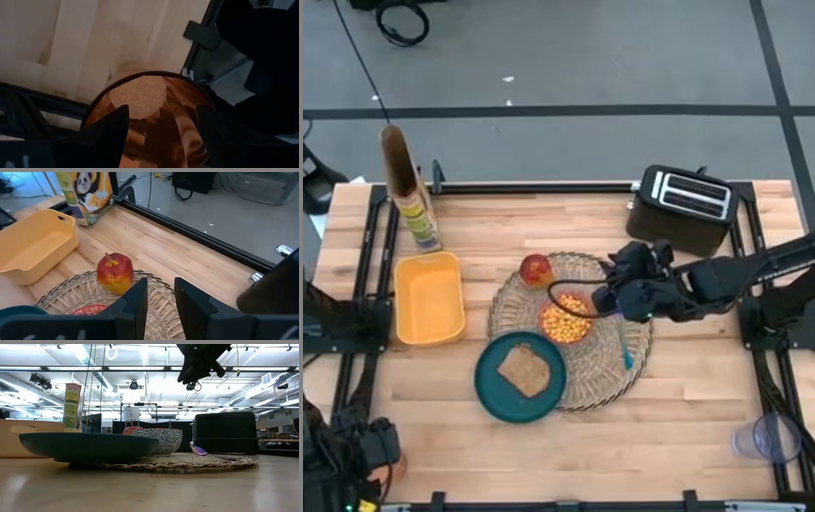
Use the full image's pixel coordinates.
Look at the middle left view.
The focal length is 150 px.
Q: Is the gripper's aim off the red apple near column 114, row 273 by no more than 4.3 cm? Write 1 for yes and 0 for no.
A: 0
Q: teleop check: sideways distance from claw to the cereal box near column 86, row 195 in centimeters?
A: 19.3 cm left
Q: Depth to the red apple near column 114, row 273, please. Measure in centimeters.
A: 28.0 cm
